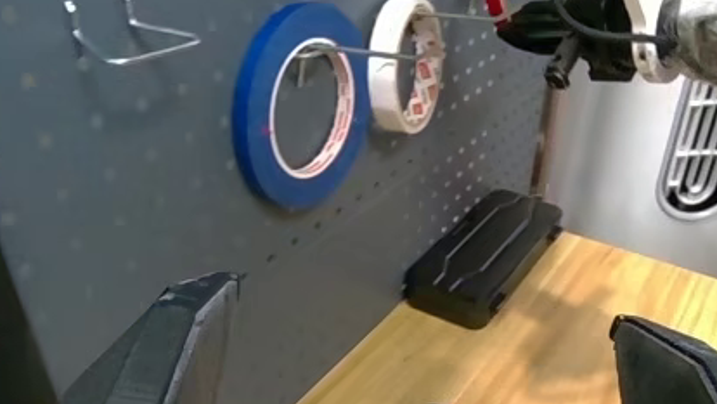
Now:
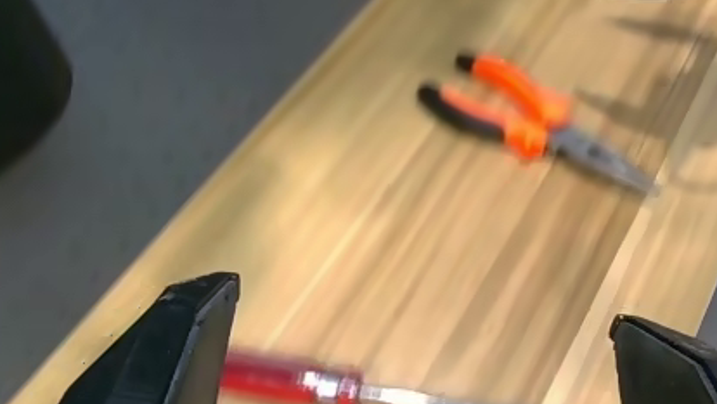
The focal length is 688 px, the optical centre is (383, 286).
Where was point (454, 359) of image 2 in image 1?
out of view
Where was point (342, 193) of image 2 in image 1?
out of view
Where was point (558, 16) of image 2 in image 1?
[519, 375]
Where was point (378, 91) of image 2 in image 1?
out of view
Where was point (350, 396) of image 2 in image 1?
out of view
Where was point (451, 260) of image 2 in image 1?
out of view
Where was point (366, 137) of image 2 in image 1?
out of view
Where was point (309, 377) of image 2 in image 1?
out of view
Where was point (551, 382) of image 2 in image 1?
out of view
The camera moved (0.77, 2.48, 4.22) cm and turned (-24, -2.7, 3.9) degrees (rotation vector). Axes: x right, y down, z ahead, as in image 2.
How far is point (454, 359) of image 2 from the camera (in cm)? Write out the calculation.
Same point in image 1: out of view, so can't triangulate
Estimated depth ≈ 35.2 cm
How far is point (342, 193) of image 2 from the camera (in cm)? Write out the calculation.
Same point in image 1: out of view, so can't triangulate
Estimated depth ≈ 41.8 cm
